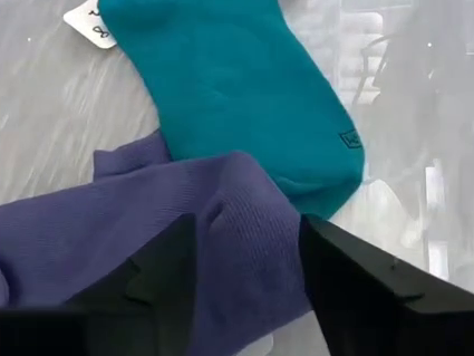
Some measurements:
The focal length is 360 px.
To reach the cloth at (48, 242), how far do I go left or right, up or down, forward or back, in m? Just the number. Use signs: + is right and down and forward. -0.078, 0.023, 0.031
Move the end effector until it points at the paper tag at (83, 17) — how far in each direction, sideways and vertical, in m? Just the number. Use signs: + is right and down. -0.084, -0.066
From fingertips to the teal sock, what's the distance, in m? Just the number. 0.078
